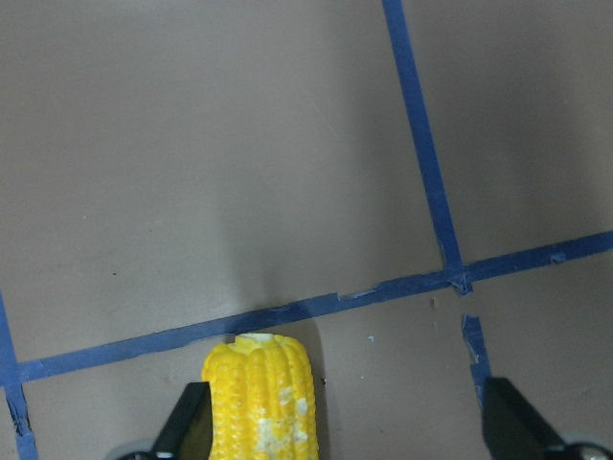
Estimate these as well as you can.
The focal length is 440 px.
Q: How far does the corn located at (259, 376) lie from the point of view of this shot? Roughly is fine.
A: 19cm
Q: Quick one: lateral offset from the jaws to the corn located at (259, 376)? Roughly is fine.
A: 3cm to the left
